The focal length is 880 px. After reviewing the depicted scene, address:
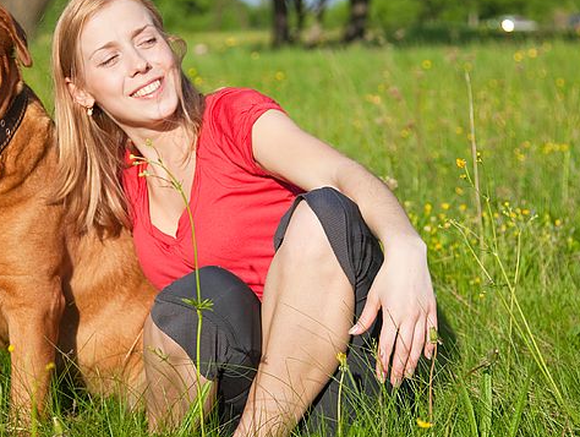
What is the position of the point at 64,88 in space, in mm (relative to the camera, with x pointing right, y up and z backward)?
(-735, 421, -2877)

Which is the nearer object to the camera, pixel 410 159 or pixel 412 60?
pixel 410 159

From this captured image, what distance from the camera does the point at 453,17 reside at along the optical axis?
7782cm

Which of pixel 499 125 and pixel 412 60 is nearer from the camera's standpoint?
pixel 499 125

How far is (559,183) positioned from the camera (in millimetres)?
4545

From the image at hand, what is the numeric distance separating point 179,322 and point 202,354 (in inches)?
4.7

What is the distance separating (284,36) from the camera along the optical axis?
2075 centimetres

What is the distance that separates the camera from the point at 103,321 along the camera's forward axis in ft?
9.66

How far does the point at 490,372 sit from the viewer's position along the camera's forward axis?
8.00ft

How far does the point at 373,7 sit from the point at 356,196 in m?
74.1

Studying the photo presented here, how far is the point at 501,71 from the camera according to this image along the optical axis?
813cm

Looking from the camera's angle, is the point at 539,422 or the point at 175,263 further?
the point at 175,263

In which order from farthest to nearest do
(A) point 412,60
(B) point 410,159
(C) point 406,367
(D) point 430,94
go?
1. (A) point 412,60
2. (D) point 430,94
3. (B) point 410,159
4. (C) point 406,367

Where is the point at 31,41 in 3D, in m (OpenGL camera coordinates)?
(-1.15, 0.79, -3.93)

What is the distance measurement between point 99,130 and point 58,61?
10.2 inches

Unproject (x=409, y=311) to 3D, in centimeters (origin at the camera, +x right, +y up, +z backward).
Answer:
(31, -24, -224)

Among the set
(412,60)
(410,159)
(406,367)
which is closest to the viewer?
(406,367)

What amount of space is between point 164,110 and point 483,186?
82.4 inches

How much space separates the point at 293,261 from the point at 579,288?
1.50m

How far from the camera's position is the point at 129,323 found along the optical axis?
9.75 ft

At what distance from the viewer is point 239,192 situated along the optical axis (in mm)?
2761

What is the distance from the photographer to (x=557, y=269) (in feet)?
11.8

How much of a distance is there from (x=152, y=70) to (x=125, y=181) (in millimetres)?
456
